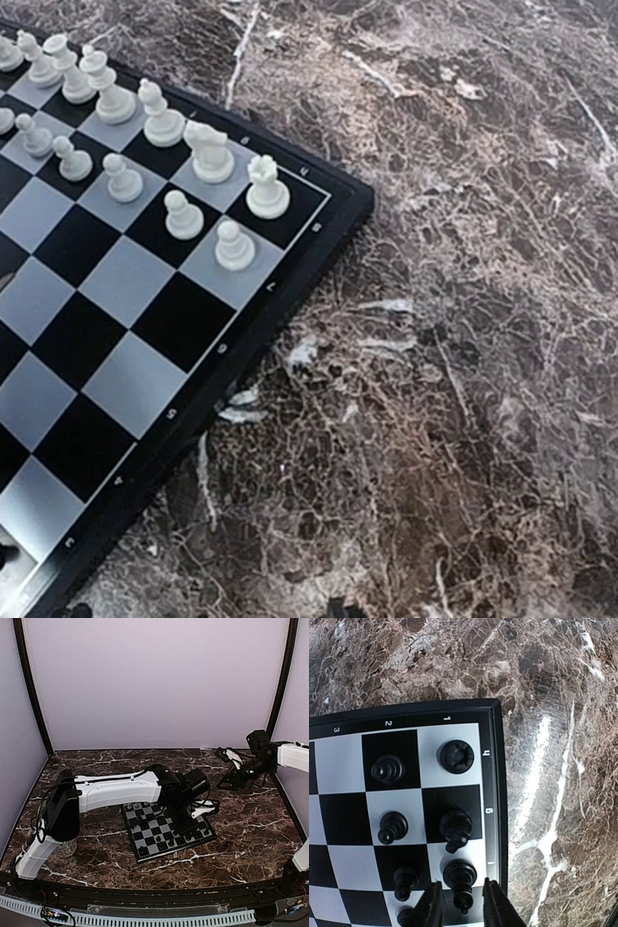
With the point at (2, 395) set to zero depth, the point at (198, 46) sits at 3.3in.
With the point at (421, 580) set to zero depth, the point at (71, 194) sits at 1.7in.
With the point at (322, 519) set to zero depth, the point at (570, 254) sits at 1.4in.
